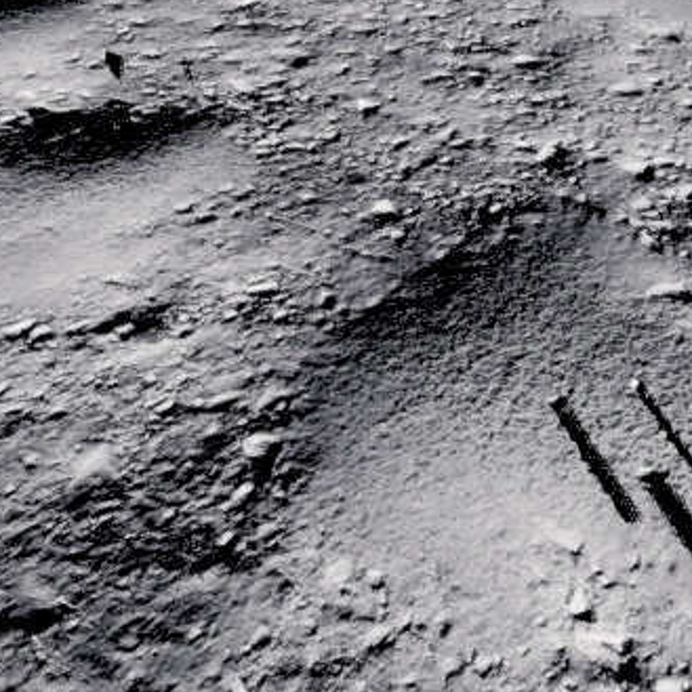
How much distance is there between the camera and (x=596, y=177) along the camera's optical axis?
172 cm

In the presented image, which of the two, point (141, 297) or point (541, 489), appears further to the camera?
point (141, 297)

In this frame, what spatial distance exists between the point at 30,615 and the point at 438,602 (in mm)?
590

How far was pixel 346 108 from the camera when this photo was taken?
6.55ft

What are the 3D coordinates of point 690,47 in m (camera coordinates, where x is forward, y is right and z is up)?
(2.22, 1.27, 1.10)

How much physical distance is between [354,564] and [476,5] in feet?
7.35

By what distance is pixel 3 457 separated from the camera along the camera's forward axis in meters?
1.28

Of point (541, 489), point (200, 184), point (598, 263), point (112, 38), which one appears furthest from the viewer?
point (112, 38)

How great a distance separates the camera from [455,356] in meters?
1.35

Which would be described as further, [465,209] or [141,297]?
[465,209]

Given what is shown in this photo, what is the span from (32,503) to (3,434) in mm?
167

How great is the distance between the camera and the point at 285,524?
3.77 ft

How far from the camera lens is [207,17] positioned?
2441mm

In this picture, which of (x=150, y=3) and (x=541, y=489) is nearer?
(x=541, y=489)

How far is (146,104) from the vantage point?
2.05 meters

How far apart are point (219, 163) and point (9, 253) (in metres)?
0.54

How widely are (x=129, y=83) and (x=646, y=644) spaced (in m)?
2.03

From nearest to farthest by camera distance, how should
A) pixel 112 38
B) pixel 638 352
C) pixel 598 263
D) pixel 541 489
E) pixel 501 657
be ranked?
pixel 501 657 → pixel 541 489 → pixel 638 352 → pixel 598 263 → pixel 112 38

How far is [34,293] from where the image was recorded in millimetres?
1538

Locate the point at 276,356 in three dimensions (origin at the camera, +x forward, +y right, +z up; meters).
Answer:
(1.38, -0.13, -0.01)

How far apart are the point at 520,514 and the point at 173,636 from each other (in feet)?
1.80

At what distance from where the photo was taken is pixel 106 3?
8.33 ft

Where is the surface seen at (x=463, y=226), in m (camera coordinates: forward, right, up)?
(1.62, 0.30, 0.30)
